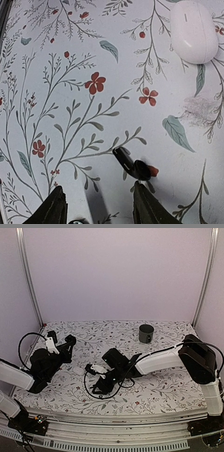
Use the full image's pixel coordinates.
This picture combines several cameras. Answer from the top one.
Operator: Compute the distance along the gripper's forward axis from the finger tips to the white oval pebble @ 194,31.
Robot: That'd be 4.6 cm.
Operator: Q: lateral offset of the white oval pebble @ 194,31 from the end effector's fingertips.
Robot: Estimate: 7.1 cm right.
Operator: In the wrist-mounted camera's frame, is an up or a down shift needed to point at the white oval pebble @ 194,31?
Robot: Needs to go up.
